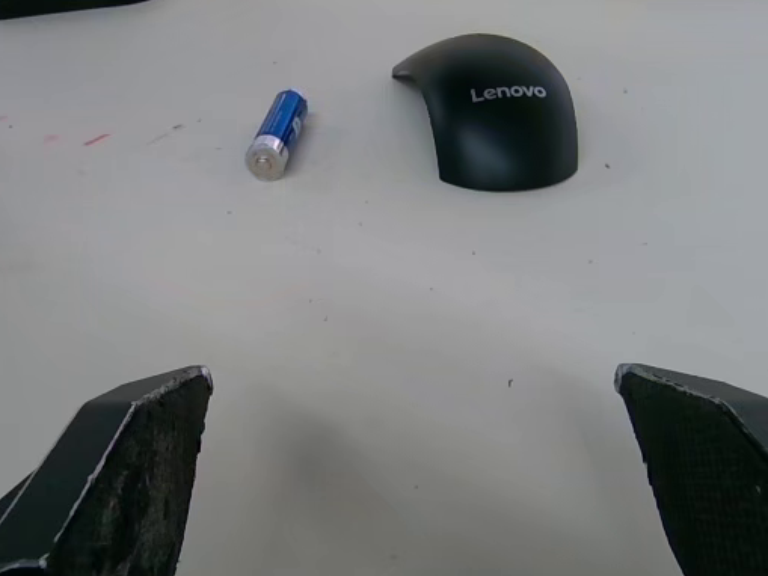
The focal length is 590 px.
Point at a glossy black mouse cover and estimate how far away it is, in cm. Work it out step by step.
Pixel: (497, 95)
Endpoints: (435, 142), (565, 81)
Size in the image = √((565 - 435)² + (142 - 81)²) = 144 px
Physical size ≈ 5.2 cm
Distance = focal length × physical size / size in the image = 590 × 5.2 / 144 = 21.3 cm
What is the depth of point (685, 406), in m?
0.08
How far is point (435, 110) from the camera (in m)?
0.21
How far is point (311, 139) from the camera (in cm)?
21.8
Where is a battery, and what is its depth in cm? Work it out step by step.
Pixel: (278, 133)
Endpoints: (260, 128), (295, 142)
Size in the image = √((295 - 260)² + (142 - 128)²) = 38 px
Physical size ≈ 1.3 cm
Distance = focal length × physical size / size in the image = 590 × 1.3 / 38 = 20.2 cm
